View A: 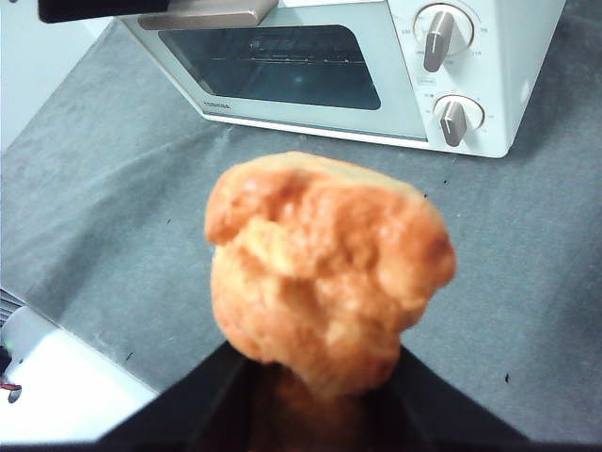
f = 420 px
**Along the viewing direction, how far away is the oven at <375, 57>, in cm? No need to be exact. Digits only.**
31

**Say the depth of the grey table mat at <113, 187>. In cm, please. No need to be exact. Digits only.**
59

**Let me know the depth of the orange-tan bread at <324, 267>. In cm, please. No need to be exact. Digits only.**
8

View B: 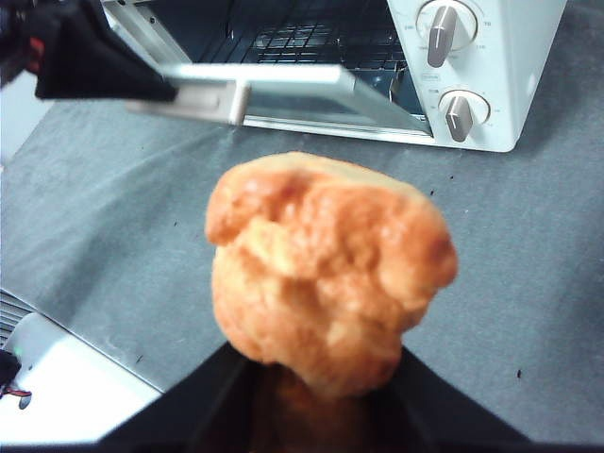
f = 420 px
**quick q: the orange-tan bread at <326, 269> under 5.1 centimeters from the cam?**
no

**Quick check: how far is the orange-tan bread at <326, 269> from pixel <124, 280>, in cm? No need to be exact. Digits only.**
48

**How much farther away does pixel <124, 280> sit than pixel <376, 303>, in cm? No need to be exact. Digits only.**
43

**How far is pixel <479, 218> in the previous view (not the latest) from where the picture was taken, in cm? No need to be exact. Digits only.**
35

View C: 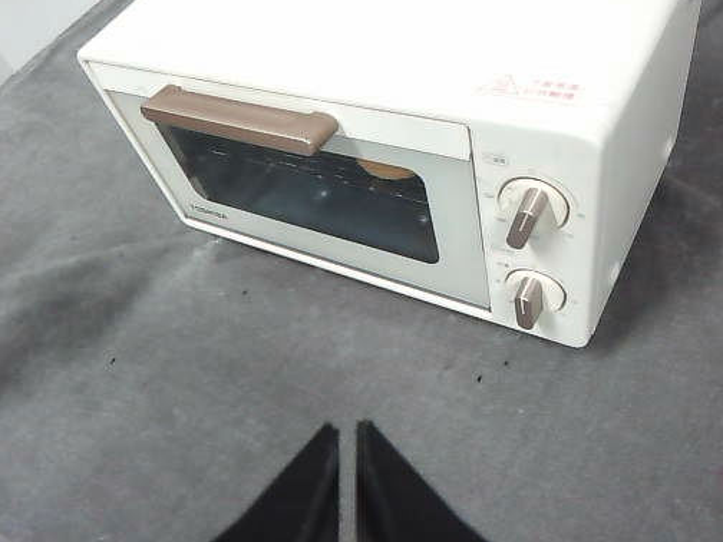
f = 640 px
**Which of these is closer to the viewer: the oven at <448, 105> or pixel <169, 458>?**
oven at <448, 105>

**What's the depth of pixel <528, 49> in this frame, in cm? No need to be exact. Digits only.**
34

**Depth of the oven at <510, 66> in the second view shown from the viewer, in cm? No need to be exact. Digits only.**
27

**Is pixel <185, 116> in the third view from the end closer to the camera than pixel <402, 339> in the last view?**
no

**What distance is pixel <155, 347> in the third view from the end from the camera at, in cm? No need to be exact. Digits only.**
43

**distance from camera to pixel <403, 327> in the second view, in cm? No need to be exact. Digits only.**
8

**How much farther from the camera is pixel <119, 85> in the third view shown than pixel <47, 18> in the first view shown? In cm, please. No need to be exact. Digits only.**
15

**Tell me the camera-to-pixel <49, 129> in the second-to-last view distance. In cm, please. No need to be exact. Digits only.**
79

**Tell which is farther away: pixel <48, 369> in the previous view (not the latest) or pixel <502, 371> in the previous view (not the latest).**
pixel <48, 369> in the previous view (not the latest)

